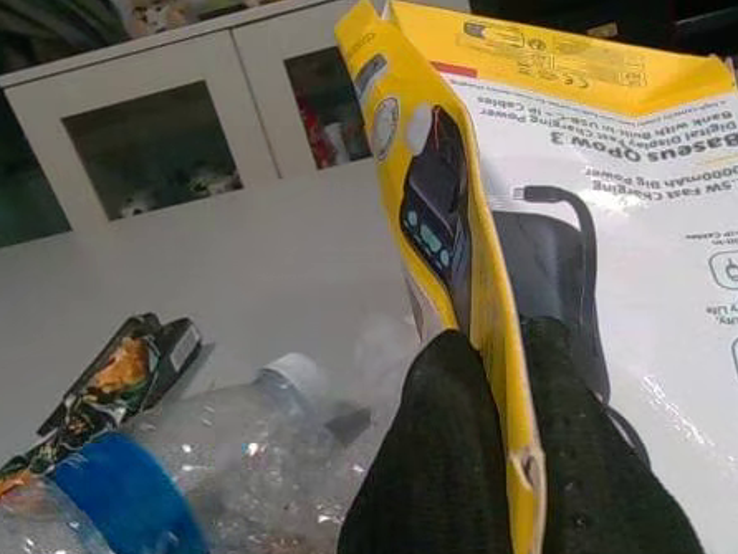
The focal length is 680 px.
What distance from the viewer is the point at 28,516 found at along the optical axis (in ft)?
0.632

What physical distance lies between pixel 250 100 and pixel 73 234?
43.6cm

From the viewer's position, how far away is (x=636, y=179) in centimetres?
14.7

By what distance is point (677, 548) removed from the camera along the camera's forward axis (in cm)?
5.9

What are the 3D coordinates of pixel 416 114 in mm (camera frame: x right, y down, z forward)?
(9, -30, 126)

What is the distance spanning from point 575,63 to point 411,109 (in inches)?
2.76

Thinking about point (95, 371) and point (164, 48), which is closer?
point (95, 371)

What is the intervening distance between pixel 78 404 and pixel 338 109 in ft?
3.028

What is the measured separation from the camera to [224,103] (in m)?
1.098

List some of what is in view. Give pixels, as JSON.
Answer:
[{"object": "crushed clear plastic bottle", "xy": [80, 543]}]

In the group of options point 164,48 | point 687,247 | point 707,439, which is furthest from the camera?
point 164,48

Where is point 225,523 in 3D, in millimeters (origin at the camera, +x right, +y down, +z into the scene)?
(-43, 75, 206)

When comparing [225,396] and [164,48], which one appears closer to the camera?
[225,396]

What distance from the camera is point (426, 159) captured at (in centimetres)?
12.1

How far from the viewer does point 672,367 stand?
4.55 inches

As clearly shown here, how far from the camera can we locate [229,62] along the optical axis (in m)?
1.073

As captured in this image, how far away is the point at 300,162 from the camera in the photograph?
1.136 m

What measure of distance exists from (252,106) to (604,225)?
102.3 centimetres
